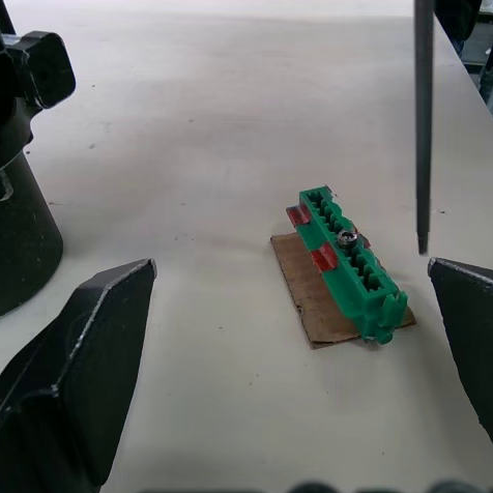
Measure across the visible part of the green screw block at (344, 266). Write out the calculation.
True size ≈ 1.3 cm
Edges: (325, 280), (369, 249)
Size in pixels = √((369 - 325)² + (280 - 249)²) = 54 px
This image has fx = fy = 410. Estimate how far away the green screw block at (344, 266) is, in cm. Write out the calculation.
Depth = focal length × true size / size in pixels = 410 × 1.3 / 54 = 9.9 cm
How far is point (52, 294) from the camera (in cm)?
10.8
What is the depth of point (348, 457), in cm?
7.9
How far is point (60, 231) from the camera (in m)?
0.125
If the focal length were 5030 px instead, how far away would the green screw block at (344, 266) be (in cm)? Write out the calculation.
Depth = focal length × true size / size in pixels = 5030 × 1.3 / 54 = 121.1 cm
